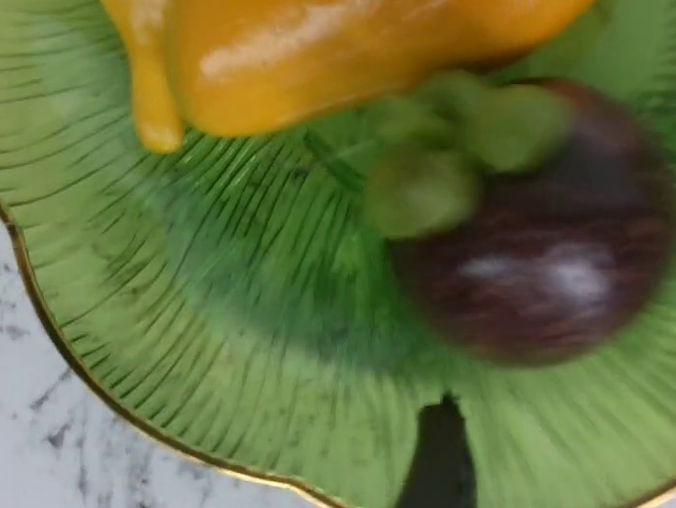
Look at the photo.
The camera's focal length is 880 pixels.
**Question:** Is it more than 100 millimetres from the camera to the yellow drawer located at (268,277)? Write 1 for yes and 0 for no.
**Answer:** not visible

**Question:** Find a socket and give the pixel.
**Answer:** not in frame

